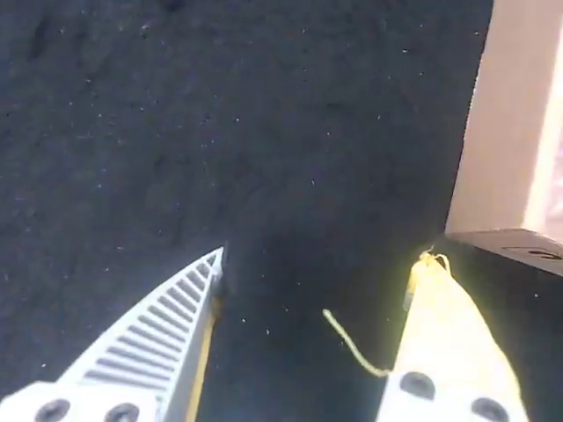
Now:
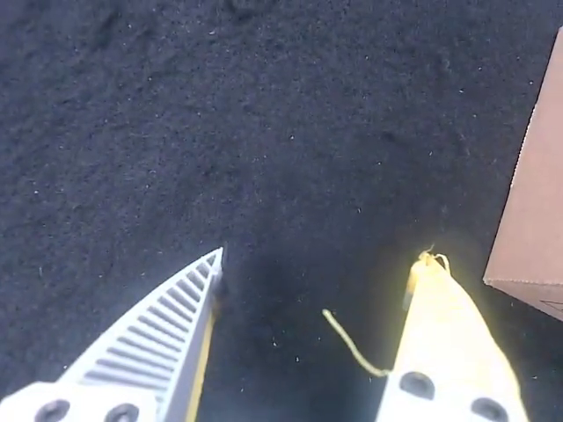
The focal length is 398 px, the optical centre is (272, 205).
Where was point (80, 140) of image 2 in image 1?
[28, 149]
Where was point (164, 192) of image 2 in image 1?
[117, 188]
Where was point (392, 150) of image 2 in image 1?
[340, 119]
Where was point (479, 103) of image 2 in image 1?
[423, 60]
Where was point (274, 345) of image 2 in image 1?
[243, 321]
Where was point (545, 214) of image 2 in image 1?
[493, 161]
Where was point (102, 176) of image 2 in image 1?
[54, 181]
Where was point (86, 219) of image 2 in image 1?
[44, 224]
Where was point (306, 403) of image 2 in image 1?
[281, 372]
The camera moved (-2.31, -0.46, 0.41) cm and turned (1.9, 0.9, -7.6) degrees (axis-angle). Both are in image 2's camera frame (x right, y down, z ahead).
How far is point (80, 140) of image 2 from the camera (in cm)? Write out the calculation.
Same point in image 1: (28, 149)
Lens distortion: small
With the camera's turn undone = (28, 149) rotated by (-1.9, -0.9, 7.6) degrees = (29, 130)
Disparity in x = 29 - 80 = -51 px
Pixels from centre = 29 - 272 = -243 px
Depth = (focal length * move right - pixels from centre * move ahead) / disparity = (398 * (-2.31) - (-243) * 0.41) / (-51) = (-919.38 - (-99.63)) / (-51) = -819.75 / (-51) = 16.1 cm
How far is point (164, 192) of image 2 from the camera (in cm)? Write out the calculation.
Same point in image 1: (117, 188)
Lens distortion: small
With the camera's turn undone = (117, 188) rotated by (-1.9, -0.9, 7.6) degrees = (113, 180)
Disparity in x = 113 - 164 = -51 px
Pixels from centre = 113 - 272 = -159 px
Depth = (focal length * move right - pixels from centre * move ahead) / disparity = (398 * (-2.31) - (-159) * 0.41) / (-51) = (-919.38 - (-65.19)) / (-51) = -854.19 / (-51) = 16.7 cm
